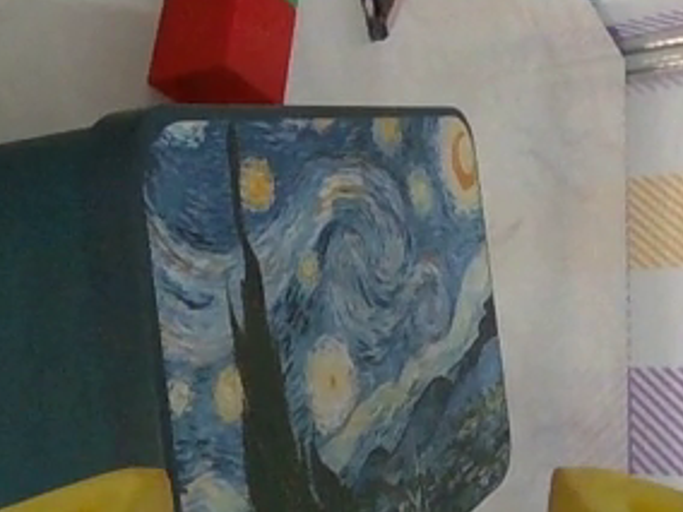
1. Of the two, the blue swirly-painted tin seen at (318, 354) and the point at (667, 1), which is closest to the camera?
The blue swirly-painted tin seen at (318, 354)
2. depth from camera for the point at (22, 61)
10 inches
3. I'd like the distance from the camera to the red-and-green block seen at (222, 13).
11 inches
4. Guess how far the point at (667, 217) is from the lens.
33 inches
